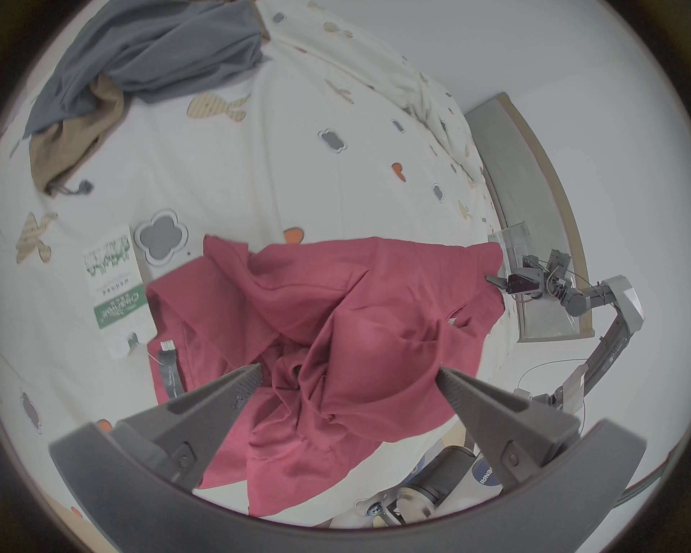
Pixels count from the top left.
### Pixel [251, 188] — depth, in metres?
About 0.158 m

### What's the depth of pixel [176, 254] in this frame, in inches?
About 4.6 in

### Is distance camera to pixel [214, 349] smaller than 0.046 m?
No

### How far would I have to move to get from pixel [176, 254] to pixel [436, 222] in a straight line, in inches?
About 16.1 in

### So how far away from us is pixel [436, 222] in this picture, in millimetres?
About 352 mm

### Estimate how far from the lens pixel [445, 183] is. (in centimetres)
About 43.5 cm

